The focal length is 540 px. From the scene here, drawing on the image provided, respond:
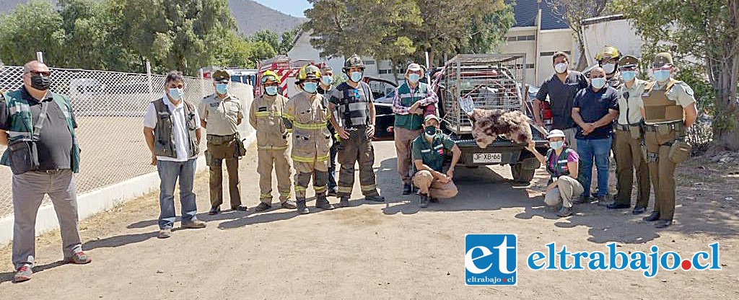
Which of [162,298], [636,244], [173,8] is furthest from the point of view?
[173,8]

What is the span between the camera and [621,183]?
255 inches

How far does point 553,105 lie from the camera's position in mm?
7055

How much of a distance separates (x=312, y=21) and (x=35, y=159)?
24.5 metres

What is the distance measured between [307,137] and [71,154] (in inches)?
104

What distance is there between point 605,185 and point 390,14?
2165 centimetres

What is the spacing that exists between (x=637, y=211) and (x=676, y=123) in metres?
1.20

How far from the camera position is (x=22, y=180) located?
15.5ft

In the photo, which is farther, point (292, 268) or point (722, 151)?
point (722, 151)

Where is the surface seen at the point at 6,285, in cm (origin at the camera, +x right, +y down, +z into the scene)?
(-310, 116, 459)

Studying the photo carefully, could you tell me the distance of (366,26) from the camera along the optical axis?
26953mm

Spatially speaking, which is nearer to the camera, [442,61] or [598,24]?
[598,24]

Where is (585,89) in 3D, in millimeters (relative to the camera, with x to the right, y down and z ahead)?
(2686, -758, 6664)

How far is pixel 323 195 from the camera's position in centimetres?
705

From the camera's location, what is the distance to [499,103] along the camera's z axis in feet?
28.3

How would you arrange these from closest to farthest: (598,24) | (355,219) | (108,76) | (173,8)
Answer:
(355,219) → (108,76) → (598,24) → (173,8)

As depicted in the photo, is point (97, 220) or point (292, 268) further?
point (97, 220)

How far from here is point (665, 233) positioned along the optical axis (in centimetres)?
541

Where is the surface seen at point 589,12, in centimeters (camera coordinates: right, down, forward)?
(1084, -676, 2638)

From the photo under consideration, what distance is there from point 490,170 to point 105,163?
748cm

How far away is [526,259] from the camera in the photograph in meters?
4.85

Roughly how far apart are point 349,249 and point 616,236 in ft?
8.85

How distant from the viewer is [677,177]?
27.0 ft
